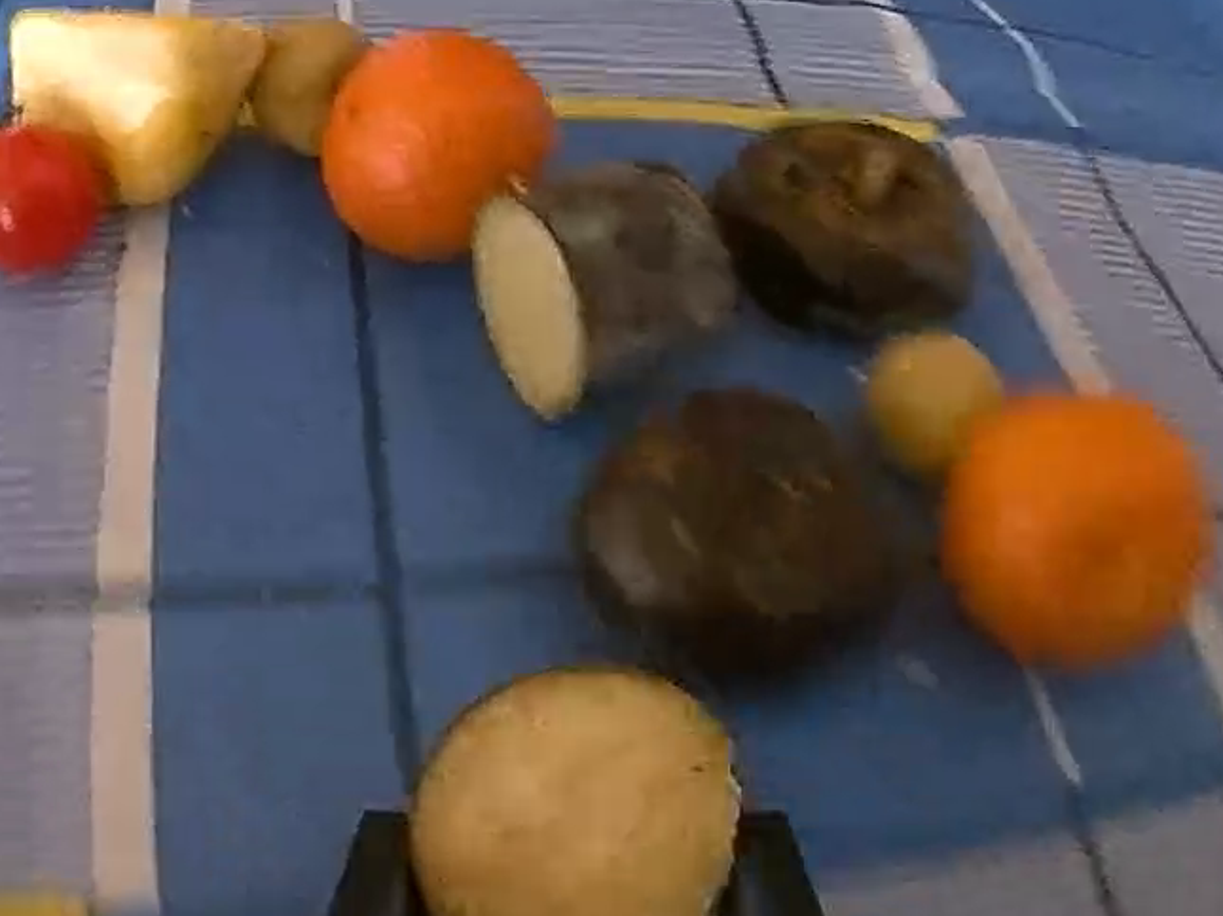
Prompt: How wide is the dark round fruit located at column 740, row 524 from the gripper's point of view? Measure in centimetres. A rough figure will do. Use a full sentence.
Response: The real width of the dark round fruit located at column 740, row 524 is roughly 4 cm.

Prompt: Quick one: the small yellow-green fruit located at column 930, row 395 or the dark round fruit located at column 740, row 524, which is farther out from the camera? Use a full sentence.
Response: Looking at the dark round fruit located at column 740, row 524 and the small yellow-green fruit located at column 930, row 395, the one further back is the small yellow-green fruit.

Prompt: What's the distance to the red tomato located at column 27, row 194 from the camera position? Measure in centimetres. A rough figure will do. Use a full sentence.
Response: The estimated depth of the red tomato located at column 27, row 194 from the camera is 17 cm.

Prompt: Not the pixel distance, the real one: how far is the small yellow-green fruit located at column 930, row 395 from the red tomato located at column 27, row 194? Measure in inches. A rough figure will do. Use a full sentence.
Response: Measured point to point, the small yellow-green fruit located at column 930, row 395 and the red tomato located at column 27, row 194 are 6 in apart.

